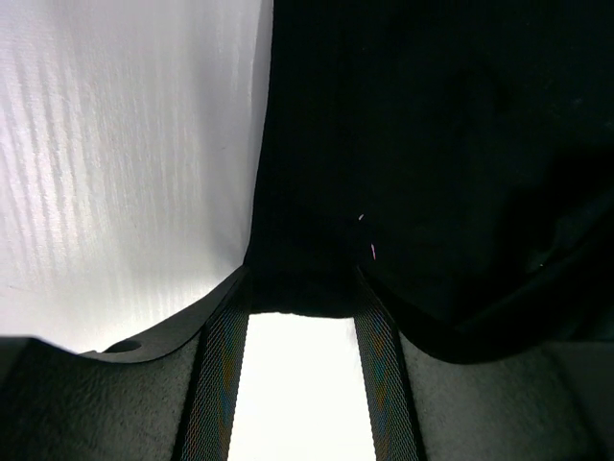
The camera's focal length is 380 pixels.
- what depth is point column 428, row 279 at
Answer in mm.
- 163 mm
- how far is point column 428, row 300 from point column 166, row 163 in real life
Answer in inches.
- 4.8 in
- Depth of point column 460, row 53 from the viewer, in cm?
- 11.6 cm
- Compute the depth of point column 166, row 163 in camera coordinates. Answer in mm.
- 121 mm
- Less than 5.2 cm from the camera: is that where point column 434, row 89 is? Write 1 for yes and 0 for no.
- 0
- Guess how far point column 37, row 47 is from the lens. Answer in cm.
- 9.7 cm
